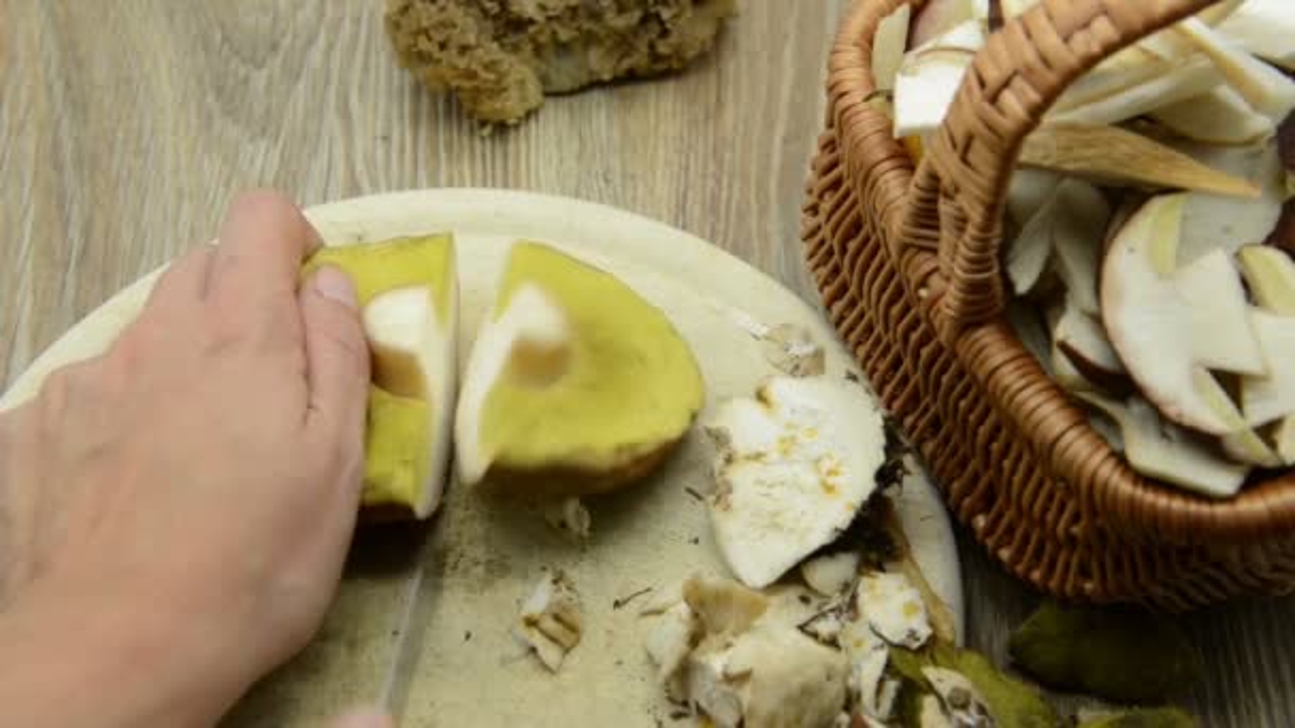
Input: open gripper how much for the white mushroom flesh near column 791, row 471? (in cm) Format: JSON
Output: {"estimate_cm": 5.8}
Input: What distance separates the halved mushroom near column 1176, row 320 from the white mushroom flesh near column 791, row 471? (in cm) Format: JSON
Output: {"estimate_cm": 14.3}
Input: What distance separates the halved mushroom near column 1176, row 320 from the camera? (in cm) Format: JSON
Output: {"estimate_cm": 64.5}
